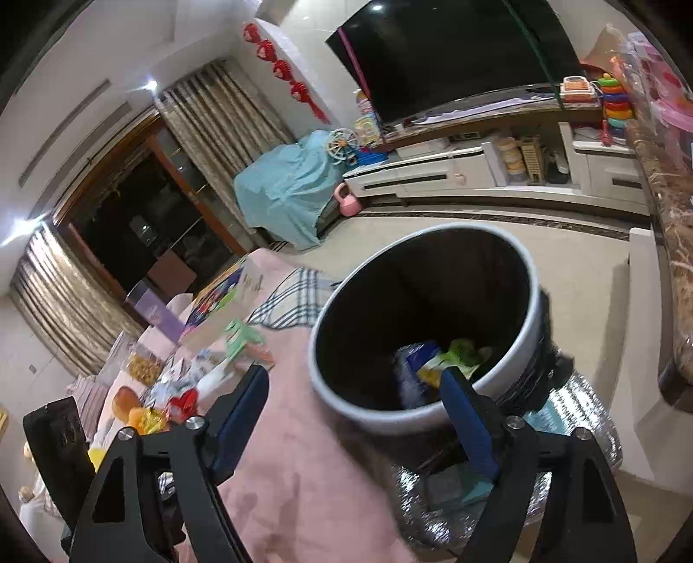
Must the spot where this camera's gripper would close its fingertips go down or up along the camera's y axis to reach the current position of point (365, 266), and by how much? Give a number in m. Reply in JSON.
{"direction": "up", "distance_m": 0.070}

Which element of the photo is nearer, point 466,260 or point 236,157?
point 466,260

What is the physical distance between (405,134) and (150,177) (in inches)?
123.44

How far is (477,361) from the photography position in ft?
0.970

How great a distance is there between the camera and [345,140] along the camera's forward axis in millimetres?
1654

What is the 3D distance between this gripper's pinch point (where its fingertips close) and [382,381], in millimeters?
161

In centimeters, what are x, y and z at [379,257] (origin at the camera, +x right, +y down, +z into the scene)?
(2.9, -4.3, 28.8)

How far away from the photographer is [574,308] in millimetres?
561

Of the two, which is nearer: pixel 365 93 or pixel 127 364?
pixel 127 364

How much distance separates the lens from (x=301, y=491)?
0.161 meters

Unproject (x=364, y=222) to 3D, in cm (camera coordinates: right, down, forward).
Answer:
(8.1, -51.0, 177.7)

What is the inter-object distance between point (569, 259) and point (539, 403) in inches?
31.20

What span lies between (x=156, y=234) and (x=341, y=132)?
281.8cm

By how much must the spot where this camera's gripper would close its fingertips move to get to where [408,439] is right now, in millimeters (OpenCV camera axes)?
(33, 50, 15)

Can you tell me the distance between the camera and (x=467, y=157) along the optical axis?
0.973 m

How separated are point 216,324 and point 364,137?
1.610 metres

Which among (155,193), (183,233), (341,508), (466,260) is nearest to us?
(341,508)

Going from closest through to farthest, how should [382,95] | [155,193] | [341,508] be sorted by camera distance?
[341,508]
[382,95]
[155,193]

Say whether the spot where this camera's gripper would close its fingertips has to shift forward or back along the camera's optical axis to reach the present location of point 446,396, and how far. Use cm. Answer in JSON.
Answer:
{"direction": "back", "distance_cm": 2.3}

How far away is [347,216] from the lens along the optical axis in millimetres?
2003

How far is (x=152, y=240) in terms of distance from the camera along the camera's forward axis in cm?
277.3

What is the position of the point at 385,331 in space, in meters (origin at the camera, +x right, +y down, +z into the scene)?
(0.038, 0.040, 0.306)

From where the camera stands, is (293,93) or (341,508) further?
(293,93)

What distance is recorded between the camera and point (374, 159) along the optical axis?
1545mm

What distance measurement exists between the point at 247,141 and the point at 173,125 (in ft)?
2.728

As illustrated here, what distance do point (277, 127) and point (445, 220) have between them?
2196 millimetres

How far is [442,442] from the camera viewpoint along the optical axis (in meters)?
0.136
